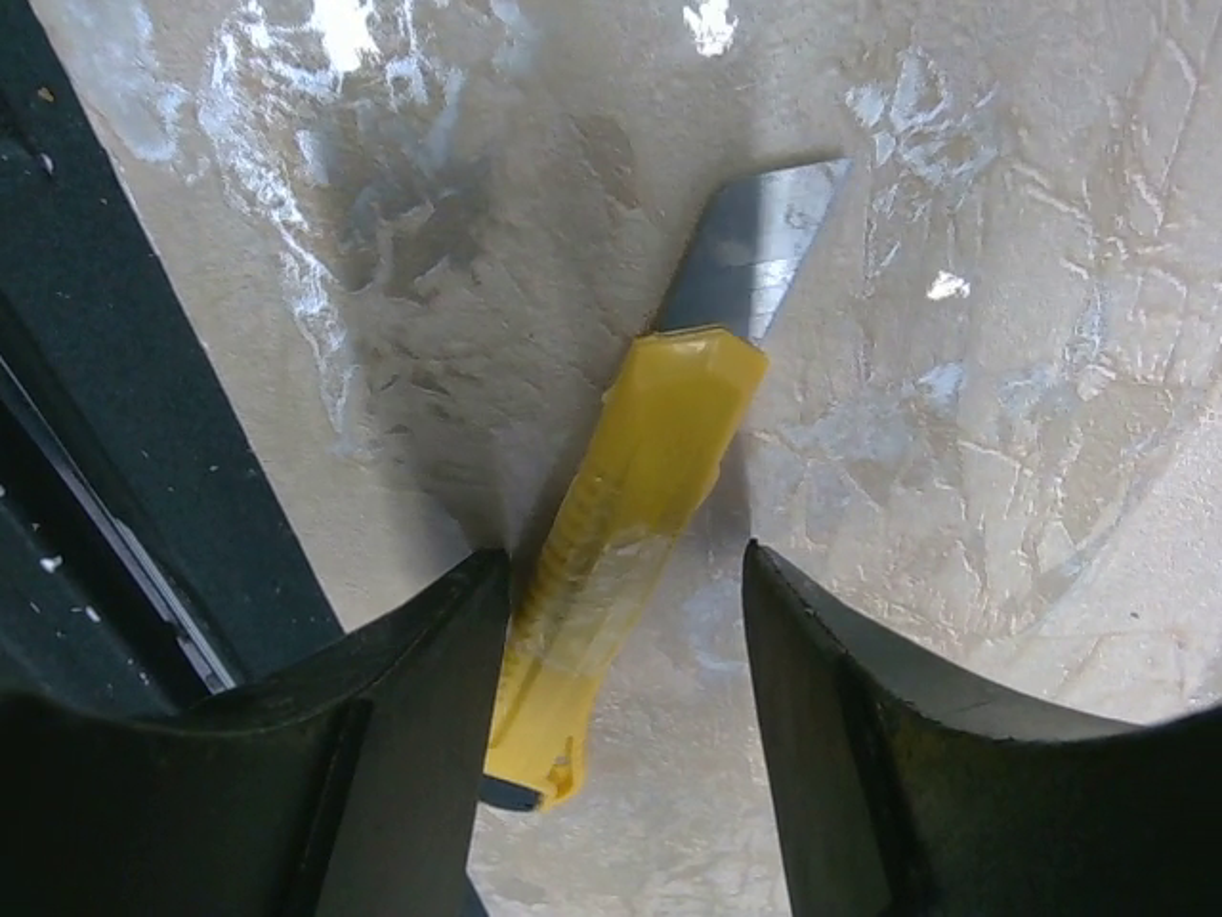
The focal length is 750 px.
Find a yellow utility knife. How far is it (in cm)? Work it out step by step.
Position in the image: (676, 402)
Edges: (590, 446), (705, 497)
Apparent size = √((705 - 590)² + (497 - 446)²) = 126 px
Real size ≈ 2.3 cm
Distance = focal length · real size / apparent size = 750 · 2.3 / 126 = 13.7 cm
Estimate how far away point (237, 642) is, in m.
0.159
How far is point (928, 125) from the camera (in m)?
0.110
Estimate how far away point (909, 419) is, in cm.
14.1
